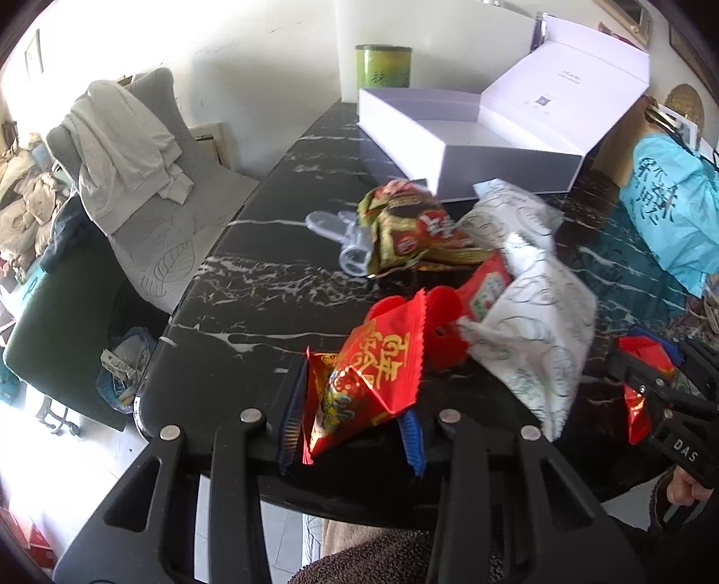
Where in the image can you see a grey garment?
(126, 152)

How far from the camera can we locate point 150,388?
132 millimetres

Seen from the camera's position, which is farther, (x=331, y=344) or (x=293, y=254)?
(x=293, y=254)

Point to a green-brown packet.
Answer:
(413, 228)

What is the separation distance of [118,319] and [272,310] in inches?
31.83

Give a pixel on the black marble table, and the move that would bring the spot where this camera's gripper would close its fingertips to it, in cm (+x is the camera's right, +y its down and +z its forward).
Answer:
(252, 279), offset (-6.8, -4.1, 5.1)

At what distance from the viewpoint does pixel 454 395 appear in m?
0.131

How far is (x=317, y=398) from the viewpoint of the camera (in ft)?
0.342

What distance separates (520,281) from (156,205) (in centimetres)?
78.7

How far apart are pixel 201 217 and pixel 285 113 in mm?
376

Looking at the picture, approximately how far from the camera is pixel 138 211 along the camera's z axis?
1.747 ft

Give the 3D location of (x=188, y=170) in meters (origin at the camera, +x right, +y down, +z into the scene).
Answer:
(-0.476, -0.344, 0.648)

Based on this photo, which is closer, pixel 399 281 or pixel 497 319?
pixel 497 319

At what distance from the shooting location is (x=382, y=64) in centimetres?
29.2

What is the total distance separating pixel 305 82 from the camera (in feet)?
1.894

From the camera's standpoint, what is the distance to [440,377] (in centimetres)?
13.8

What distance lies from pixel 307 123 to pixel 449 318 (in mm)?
754

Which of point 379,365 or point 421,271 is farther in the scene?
point 421,271

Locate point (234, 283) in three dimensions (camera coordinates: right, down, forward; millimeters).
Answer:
(-81, -3, 180)

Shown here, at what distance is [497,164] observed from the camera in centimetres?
20.5
